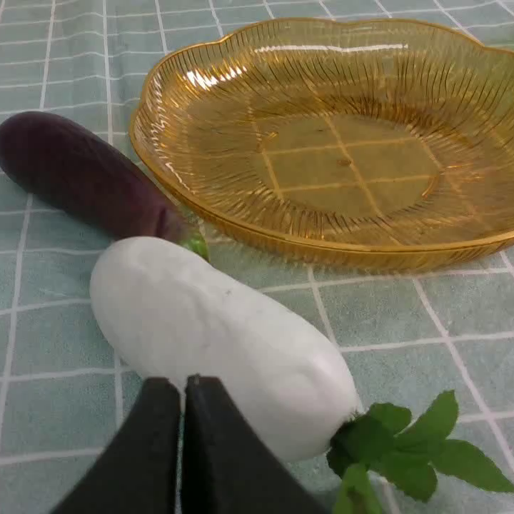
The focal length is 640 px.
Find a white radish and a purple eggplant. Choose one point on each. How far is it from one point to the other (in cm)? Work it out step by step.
White radish: pixel (223, 343), depth ≈ 21.5 cm
Purple eggplant: pixel (86, 175), depth ≈ 31.8 cm
Offset across the image ≈ 9.2 cm
Depth offset = 31.8 - 21.5 = 10.3 cm
Straight-line distance = sqrt(offset across the image^2 + depth offset^2) = sqrt(9.2^2 + 10.3^2) = 13.8 cm
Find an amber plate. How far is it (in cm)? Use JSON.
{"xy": [368, 135], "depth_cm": 40.3}
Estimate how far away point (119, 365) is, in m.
0.278
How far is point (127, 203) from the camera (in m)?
0.307
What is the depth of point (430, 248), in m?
0.272
